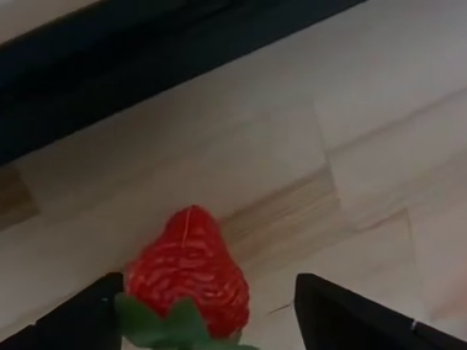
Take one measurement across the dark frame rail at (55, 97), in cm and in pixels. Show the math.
Physical size ≈ 2.0 cm
Endpoints: (26, 34), (71, 132)
Size in pixels = √((71 − 26)² + (132 − 34)²) = 108 px
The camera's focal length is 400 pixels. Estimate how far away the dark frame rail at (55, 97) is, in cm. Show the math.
Distance = focal length × physical size ÷ size in pixels = 400 × 2.0 ÷ 108 = 7.4 cm
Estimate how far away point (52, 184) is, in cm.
10.1
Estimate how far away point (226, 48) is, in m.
0.08
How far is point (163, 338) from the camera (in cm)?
9.0
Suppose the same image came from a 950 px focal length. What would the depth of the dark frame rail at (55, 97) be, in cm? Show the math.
Distance = focal length × physical size ÷ size in pixels = 950 × 2.0 ÷ 108 = 17.6 cm
